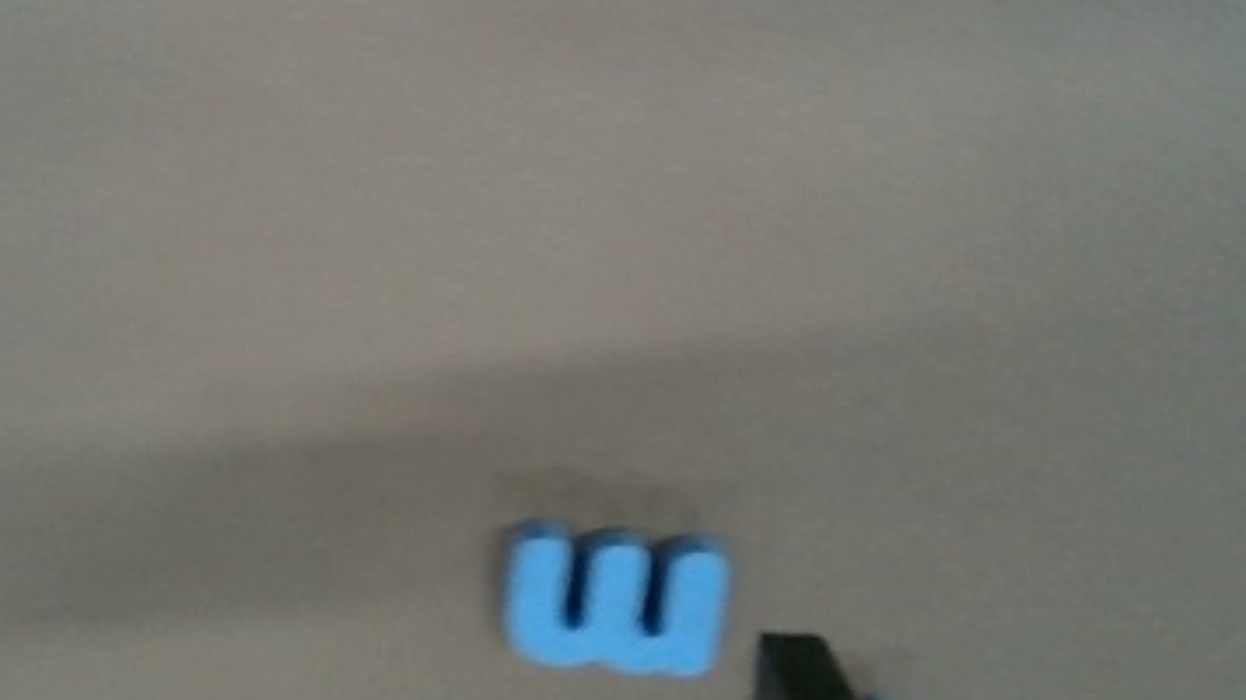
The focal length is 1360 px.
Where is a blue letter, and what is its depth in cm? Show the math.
Pixel: (614, 607)
Edge pixels: (503, 590), (726, 610)
Span in pixels = √((726 - 503)² + (610 - 590)²) = 224 px
Actual span ≈ 3.9 cm
Depth = focal length · actual span / span in pixels = 1360 · 3.9 / 224 = 23.7 cm
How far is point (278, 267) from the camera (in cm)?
22.6
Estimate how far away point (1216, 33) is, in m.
0.221
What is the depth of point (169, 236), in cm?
22.4
